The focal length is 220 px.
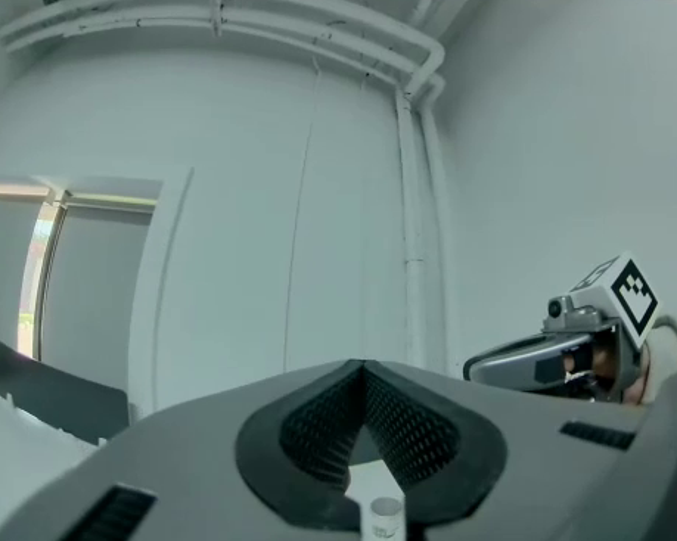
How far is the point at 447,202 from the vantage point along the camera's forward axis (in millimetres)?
1157

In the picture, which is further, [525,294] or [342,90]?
[342,90]

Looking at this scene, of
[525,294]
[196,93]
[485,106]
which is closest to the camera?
[525,294]

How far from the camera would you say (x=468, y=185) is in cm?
111.3

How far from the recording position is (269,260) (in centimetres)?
87.5

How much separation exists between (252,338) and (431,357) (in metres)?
0.791

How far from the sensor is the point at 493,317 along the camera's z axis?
894 mm

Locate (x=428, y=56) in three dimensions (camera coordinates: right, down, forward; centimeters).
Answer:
(55.2, -139.7, 100.7)

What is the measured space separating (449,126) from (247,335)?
176.2cm

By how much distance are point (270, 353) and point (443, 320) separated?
0.819 metres

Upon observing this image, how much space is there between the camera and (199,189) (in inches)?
32.83

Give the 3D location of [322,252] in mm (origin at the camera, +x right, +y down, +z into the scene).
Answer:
(-70, -76, 949)

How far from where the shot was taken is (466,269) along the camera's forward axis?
41.74 inches

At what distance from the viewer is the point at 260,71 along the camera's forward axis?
1037mm

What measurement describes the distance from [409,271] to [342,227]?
1.236ft

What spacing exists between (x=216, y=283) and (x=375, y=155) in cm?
103.4

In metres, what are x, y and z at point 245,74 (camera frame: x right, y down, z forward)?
(-0.583, -1.144, 1.004)

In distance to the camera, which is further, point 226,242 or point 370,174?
point 370,174

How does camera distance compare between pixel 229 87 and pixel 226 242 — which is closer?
pixel 226 242

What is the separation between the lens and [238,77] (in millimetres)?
984

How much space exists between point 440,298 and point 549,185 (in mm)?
770

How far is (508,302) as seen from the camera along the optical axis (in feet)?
2.766

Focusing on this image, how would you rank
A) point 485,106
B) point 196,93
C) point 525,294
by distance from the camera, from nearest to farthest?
point 525,294 → point 196,93 → point 485,106
